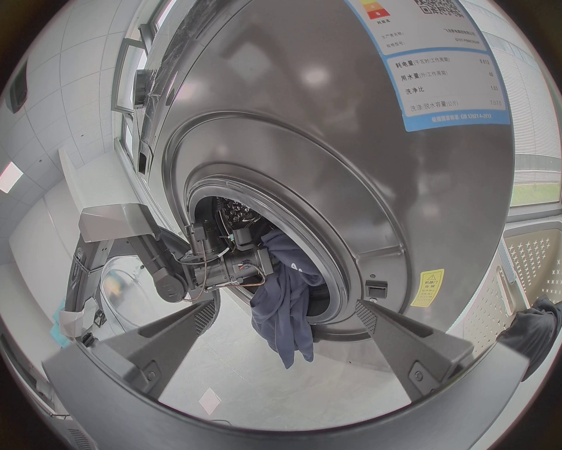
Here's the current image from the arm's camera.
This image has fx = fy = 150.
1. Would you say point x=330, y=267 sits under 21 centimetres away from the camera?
Yes
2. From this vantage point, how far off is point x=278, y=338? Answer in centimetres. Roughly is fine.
25 centimetres
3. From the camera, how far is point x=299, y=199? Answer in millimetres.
124 millimetres
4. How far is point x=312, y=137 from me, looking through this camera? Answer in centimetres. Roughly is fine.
8 centimetres
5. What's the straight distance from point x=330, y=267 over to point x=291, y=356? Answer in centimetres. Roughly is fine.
26 centimetres
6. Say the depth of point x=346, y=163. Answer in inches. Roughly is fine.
3 inches
